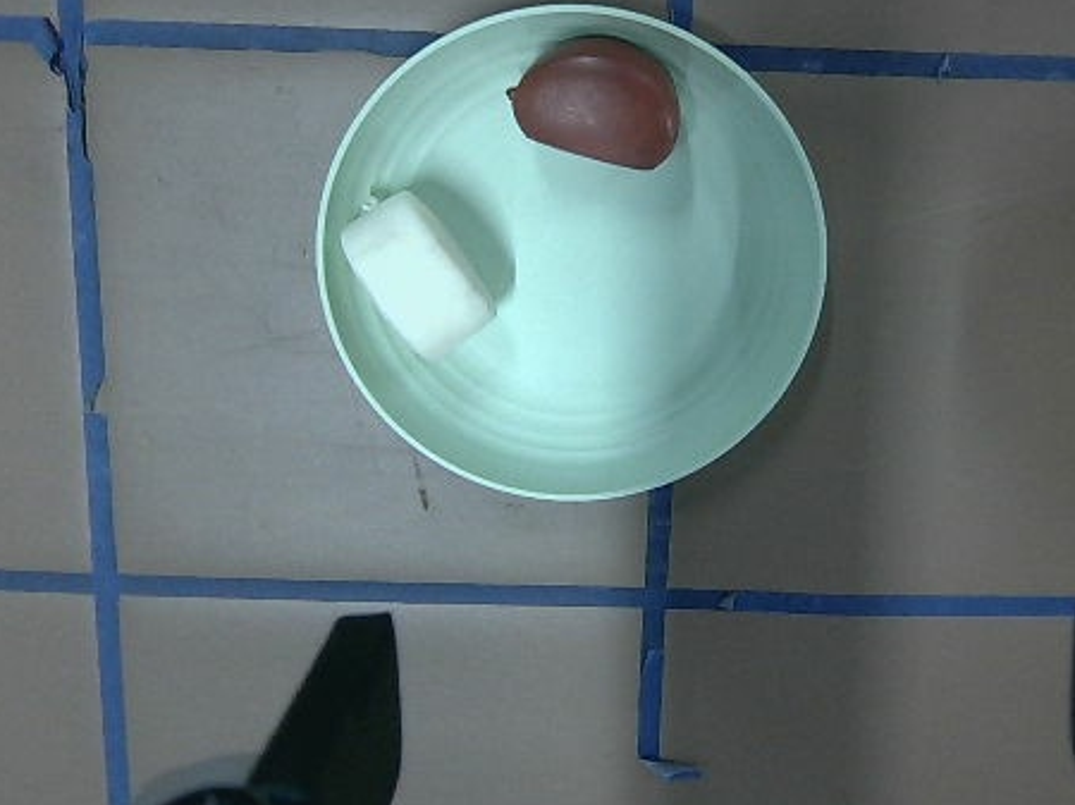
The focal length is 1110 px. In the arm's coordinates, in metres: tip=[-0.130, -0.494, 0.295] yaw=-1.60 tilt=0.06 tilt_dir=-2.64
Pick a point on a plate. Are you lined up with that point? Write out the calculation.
Plate: pixel (660, 292)
Spot straight below the gripper: (655, 262)
Error right in the image ≈ 0.002 m
Error up in the image ≈ -0.012 m
Image right, in the arm's axes = (cos(yaw), sin(yaw)) = (cos(-1.60), sin(-1.60)) = (-0.029, -1.000)
Image up, in the arm's axes = (-sin(yaw), cos(yaw)) = (1.000, -0.029)
Move = error right × image right + error up × image up = 0.002 × (-0.029, -1.000) + (-0.012) × (1.000, -0.029) = (-0.012, -0.002) m
Goal = tip + move = (-0.130, -0.494) + (-0.012, -0.002) = (-0.142, -0.496) m
Length of the move = √((-0.012)² + (-0.002)²) = 0.012 m
Lined up (within 0.02 m)? 0.012 < 0.02, so yes
